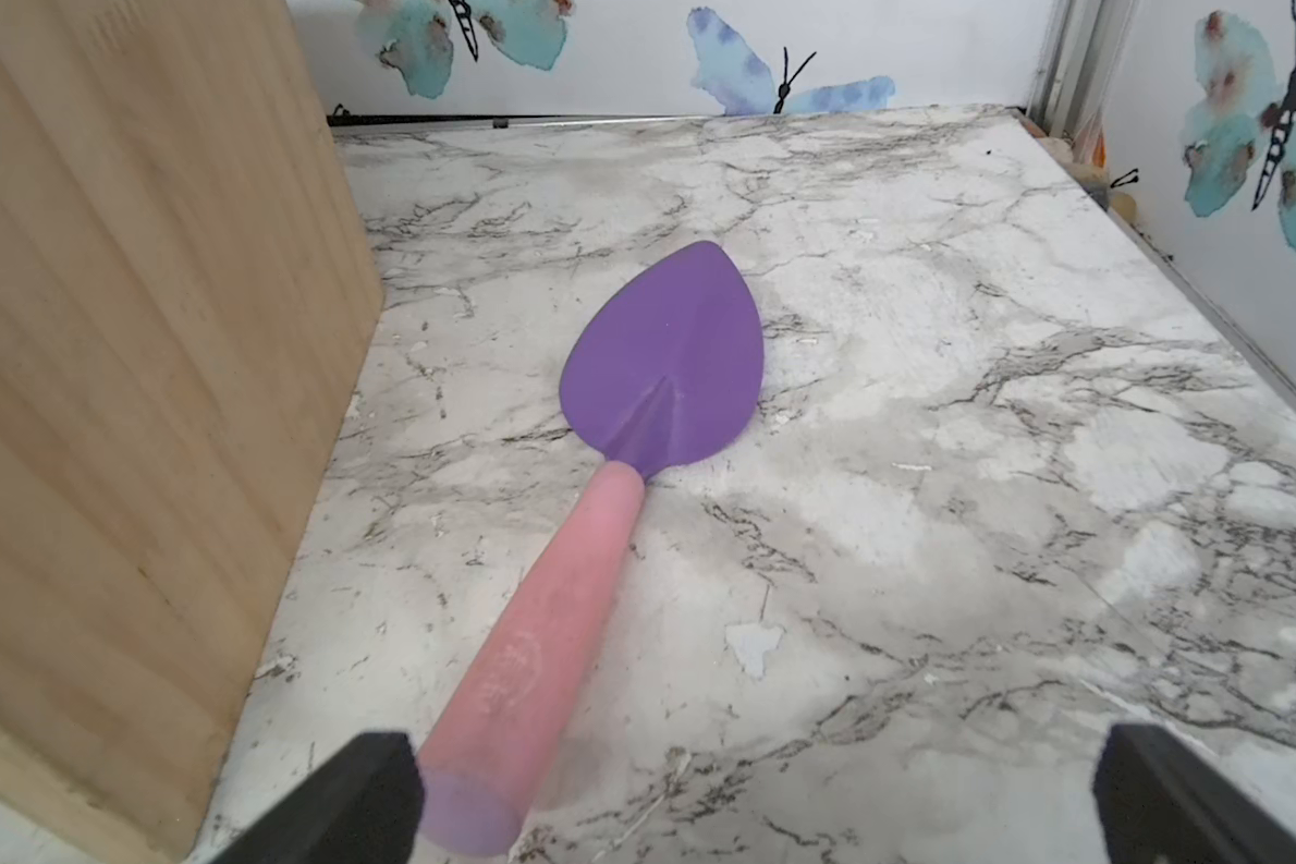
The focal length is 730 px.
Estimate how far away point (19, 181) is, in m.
0.130
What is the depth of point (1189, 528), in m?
0.233
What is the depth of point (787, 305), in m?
0.312
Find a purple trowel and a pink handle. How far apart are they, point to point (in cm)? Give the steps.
Purple trowel: pixel (662, 367), depth ~ 26.7 cm
Pink handle: pixel (488, 749), depth ~ 14.5 cm
Gap in the image plane ~ 7.3 cm
Depth gap = 26.7 - 14.5 = 12.2 cm
Distance = sqrt(gap in the image plane**2 + depth gap**2) = sqrt(7.3**2 + 12.2**2) = 14.2 cm
